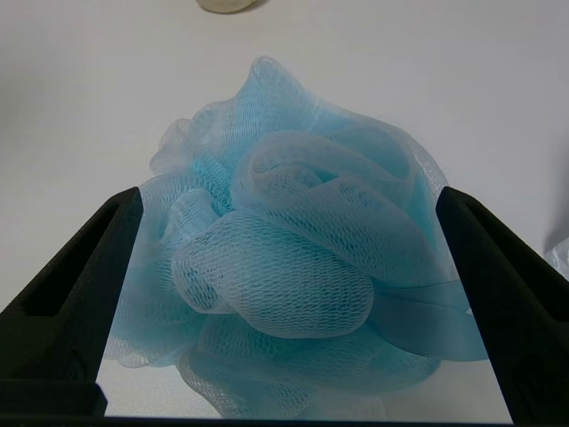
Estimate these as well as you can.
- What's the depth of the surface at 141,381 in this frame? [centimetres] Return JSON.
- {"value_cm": 19.3}
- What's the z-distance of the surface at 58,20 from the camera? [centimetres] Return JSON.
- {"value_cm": 29.1}
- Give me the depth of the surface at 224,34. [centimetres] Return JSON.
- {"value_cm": 31.0}
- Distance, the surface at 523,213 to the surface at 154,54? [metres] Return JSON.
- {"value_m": 0.287}
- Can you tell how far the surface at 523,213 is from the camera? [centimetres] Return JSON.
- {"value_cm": 27.0}
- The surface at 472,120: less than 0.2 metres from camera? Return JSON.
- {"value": false}
